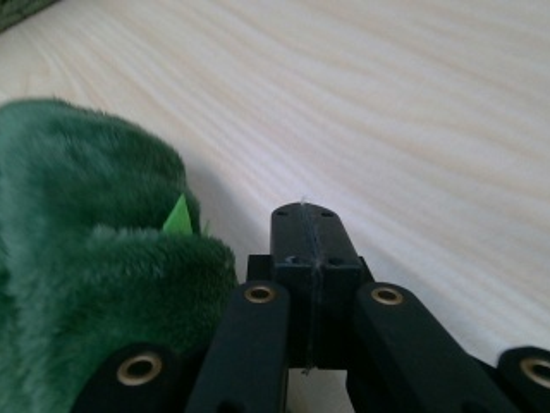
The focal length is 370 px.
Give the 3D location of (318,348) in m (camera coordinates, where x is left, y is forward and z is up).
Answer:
(-0.009, 0.078, -0.030)

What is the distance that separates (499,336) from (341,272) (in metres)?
0.08

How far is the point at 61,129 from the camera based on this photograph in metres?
0.12

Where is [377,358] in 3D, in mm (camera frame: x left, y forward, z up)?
(-17, 61, -25)

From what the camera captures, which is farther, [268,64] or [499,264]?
[268,64]

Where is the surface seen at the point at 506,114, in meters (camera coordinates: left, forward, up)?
(-0.103, 0.169, 0.041)

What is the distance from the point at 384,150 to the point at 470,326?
0.08 metres

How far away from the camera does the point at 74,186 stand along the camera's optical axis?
108 millimetres

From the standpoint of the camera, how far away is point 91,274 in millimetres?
86

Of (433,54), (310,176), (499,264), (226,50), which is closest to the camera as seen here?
(499,264)

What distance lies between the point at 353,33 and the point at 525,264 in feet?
0.48

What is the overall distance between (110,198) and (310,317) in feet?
0.22

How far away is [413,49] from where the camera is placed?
0.20 metres

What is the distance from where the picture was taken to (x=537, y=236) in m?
0.14

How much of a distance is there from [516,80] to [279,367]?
0.615 ft

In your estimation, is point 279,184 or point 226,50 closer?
point 279,184

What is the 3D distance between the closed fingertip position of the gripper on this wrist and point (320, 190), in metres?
0.05

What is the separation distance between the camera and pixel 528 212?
14.4 cm

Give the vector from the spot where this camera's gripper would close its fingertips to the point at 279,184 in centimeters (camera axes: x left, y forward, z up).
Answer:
(0.4, 5.4, 1.6)

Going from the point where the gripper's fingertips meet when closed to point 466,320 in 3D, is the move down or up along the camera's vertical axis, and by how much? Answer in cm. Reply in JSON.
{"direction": "down", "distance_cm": 3.2}

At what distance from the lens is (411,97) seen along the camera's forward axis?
0.595 feet

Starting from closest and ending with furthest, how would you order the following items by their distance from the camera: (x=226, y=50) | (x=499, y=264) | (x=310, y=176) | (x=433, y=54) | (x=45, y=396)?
1. (x=45, y=396)
2. (x=499, y=264)
3. (x=310, y=176)
4. (x=433, y=54)
5. (x=226, y=50)

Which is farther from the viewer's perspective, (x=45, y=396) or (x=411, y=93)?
(x=411, y=93)

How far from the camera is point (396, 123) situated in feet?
0.57

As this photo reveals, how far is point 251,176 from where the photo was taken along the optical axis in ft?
0.56

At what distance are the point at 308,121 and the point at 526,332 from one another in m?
0.12

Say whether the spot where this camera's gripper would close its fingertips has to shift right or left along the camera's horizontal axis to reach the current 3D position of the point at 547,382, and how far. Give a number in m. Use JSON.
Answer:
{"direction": "right", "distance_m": 0.033}
